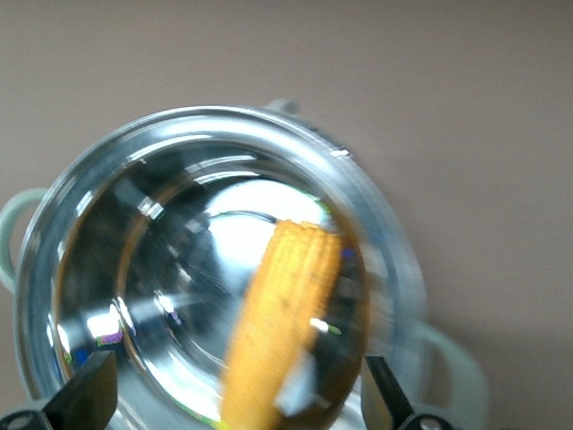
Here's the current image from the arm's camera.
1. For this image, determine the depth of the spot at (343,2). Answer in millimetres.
374 millimetres
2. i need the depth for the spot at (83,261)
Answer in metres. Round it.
0.27 metres
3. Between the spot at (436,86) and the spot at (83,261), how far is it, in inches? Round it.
12 inches
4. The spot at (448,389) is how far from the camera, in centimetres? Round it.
34 centimetres
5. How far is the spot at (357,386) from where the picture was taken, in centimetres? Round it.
24 centimetres
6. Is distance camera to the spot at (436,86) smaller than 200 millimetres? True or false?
false
